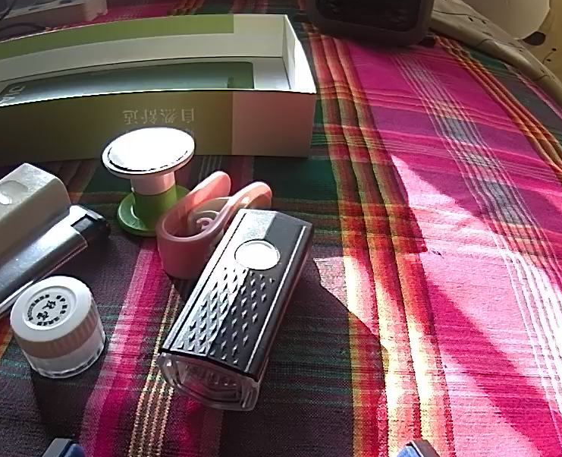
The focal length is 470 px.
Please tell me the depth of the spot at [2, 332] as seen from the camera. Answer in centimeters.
13.4 centimeters.
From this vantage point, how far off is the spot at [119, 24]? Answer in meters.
0.303 meters.
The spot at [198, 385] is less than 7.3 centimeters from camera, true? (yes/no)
No.
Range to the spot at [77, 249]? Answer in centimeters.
15.9 centimeters.
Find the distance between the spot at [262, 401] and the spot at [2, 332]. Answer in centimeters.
9.1 centimeters.
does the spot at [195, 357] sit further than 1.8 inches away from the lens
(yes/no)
Yes.
